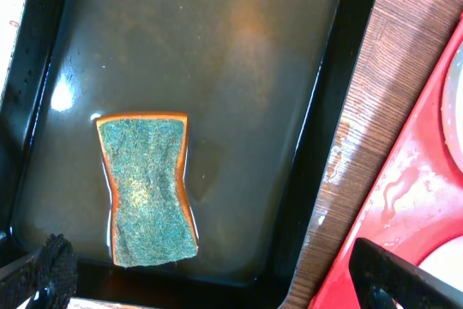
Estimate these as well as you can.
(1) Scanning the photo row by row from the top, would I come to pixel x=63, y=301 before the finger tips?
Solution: No.
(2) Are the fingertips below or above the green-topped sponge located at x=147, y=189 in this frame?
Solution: Below.
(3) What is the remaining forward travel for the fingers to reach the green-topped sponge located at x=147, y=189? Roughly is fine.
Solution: Roughly 7 centimetres.
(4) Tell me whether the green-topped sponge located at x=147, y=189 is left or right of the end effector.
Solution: Left.
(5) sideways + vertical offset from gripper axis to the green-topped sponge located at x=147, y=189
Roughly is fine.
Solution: Left by 4 centimetres, down by 2 centimetres.
